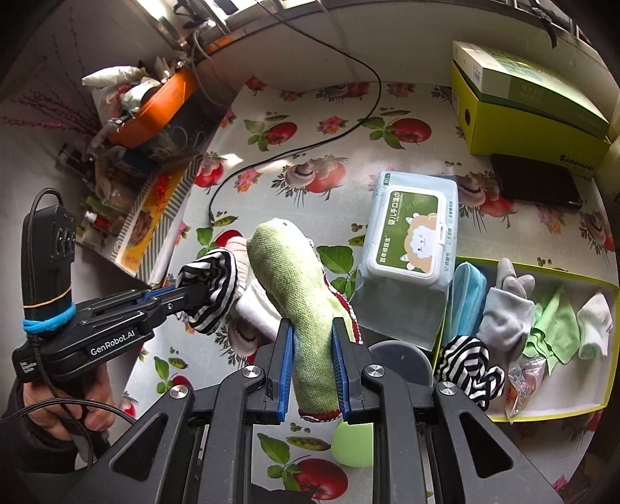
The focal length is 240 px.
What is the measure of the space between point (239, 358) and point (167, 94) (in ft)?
1.86

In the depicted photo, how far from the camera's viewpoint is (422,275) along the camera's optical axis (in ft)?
0.59

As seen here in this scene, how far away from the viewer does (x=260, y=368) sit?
0.267ft

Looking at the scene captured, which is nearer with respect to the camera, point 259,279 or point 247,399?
point 247,399

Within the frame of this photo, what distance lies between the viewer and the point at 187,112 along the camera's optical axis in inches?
18.43

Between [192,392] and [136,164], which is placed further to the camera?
[136,164]

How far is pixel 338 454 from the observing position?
6.16 inches

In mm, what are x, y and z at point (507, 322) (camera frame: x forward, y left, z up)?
(153, -175, -52)

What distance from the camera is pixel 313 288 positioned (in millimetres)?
118

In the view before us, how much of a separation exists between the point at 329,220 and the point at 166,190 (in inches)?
18.87

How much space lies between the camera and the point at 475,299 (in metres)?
0.18

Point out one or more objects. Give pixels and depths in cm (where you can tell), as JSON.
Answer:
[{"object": "green sock", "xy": [298, 287], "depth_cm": 11.6}, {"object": "grey glove", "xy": [508, 310], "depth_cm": 15.6}, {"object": "grey lidded jar", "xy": [403, 360], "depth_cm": 17.1}, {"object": "shallow yellow-green box", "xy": [543, 415]}, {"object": "yellow-green carton", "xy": [510, 132]}]

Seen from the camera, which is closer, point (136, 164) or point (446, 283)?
point (446, 283)

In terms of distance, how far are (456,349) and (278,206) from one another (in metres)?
0.30

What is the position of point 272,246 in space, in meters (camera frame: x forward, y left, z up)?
(0.123, 0.019, 0.009)

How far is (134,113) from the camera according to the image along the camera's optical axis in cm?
34.3

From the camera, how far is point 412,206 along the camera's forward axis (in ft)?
0.67

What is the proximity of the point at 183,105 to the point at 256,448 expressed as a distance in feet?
2.33
